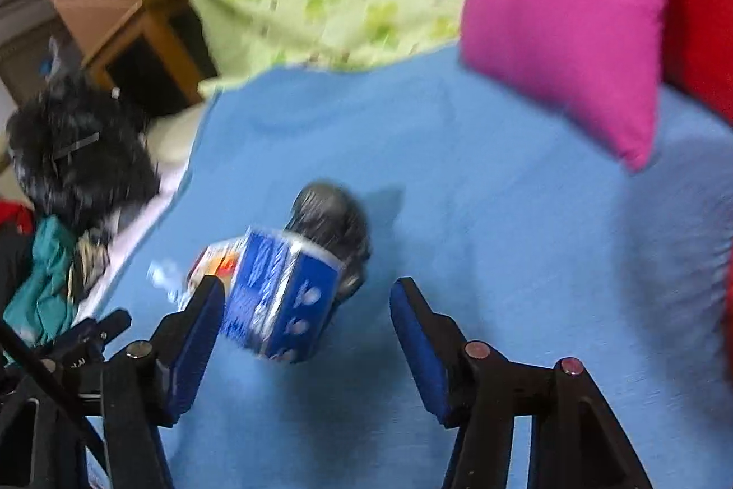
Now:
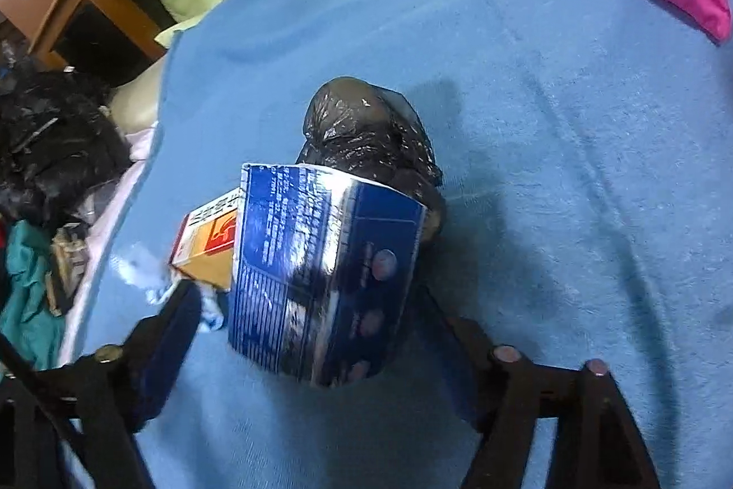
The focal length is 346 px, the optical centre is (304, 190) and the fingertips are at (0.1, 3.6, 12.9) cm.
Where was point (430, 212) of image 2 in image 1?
[351, 272]
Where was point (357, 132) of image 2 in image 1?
[322, 219]
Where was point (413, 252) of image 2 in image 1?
[329, 293]
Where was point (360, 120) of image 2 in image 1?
[325, 212]
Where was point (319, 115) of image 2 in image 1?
[302, 203]
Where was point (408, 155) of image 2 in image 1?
[348, 237]
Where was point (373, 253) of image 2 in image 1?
[308, 288]
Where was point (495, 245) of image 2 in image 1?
[386, 303]
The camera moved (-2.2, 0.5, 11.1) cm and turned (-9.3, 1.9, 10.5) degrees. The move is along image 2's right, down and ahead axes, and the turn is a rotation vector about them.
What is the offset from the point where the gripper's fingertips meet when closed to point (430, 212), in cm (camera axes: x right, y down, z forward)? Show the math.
Match in image 1: (351, 272)
Lens distortion: small
With the camera's turn undone = (351, 272) rotated by (9.3, -1.9, -10.5) degrees = (347, 206)
Shift in x = 347 − 430 = -83 px
Pixels from centre = 347 − 304 = 43 px
Depth = (focal length × move right − pixels from centre × move ahead) / shift = (346 × (-2.2) − 43 × 11.1) / (-83) = (-761.2 − 477.3) / (-83) = -1238.5 / (-83) = 14.9 cm
Right of the camera ≈ 5.7 cm
Down from the camera ≈ 1.0 cm
Offset = (right, down, depth) − fingertips = (5.7, 1.0, 14.9) − (0.1, 3.6, 12.9) = (5.6, -2.6, 2.0) cm
Between the fingers? no
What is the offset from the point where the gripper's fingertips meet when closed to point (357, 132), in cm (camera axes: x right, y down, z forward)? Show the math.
Match in image 1: (322, 219)
Lens distortion: small
With the camera's turn undone = (322, 219) rotated by (9.3, -1.9, -10.5) degrees = (310, 160)
Shift in x = 310 − 357 = -47 px
Pixels from centre = 310 − 304 = 6 px
Depth = (focal length × move right − pixels from centre × move ahead) / shift = (346 × (-2.2) − 6 × 11.1) / (-47) = (-761.2 − 66.6) / (-47) = -827.8 / (-47) = 17.6 cm
Right of the camera = (x − centre x) × depth / focal length = (357 − 304) × 17.6 / 346 = 2.7 cm
Down from the camera = (y − centre y) × depth / focal length = (132 − 190) × 17.6 / 346 = -3.0 cm
Offset = (right, down, depth) − fingertips = (2.7, -3.0, 17.6) − (0.1, 3.6, 12.9) = (2.6, -6.6, 4.7) cm
Between the fingers? no
